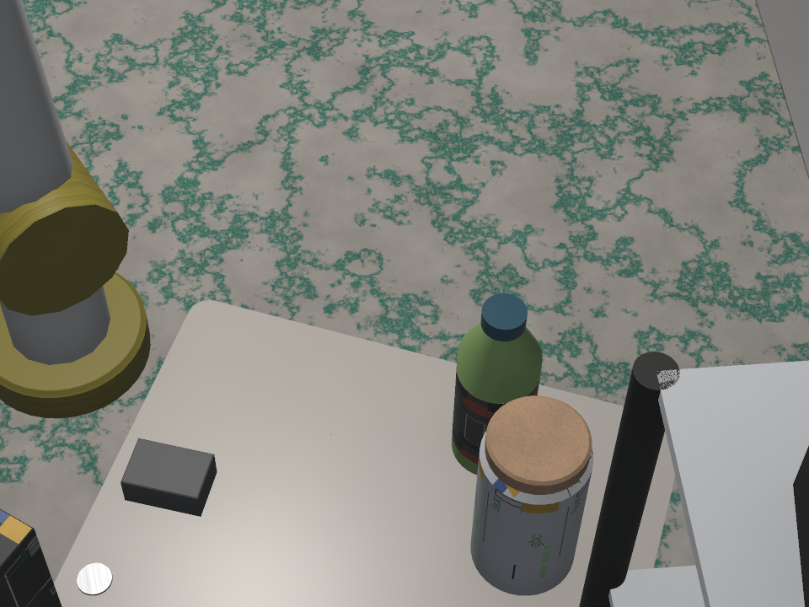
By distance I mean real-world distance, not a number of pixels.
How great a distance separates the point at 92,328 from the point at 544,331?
346 mm

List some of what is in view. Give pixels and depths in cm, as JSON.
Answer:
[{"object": "bottle", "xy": [492, 373], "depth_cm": 103.6}, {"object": "jar", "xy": [530, 494], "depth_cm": 96.9}]

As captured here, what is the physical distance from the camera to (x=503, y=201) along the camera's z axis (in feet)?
4.251

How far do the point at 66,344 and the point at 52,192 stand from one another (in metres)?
0.156

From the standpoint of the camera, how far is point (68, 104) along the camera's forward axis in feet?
4.457

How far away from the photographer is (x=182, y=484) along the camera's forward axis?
1.094 m

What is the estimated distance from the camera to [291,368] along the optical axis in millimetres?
1187

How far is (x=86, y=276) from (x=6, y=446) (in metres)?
0.165

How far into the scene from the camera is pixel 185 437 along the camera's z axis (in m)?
1.148

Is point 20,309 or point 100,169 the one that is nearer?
point 20,309

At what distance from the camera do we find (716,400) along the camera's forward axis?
69.8 centimetres

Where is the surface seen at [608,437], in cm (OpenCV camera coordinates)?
(15.1, 9.9, 115.3)

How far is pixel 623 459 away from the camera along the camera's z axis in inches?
29.67

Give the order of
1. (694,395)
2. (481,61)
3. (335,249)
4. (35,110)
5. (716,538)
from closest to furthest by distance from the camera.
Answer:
(716,538), (694,395), (35,110), (335,249), (481,61)

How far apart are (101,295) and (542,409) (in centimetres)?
35.1

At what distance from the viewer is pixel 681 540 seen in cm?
110.4

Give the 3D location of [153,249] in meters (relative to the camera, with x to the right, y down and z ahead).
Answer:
(-0.203, -0.044, 1.260)

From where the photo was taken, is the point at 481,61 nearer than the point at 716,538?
No
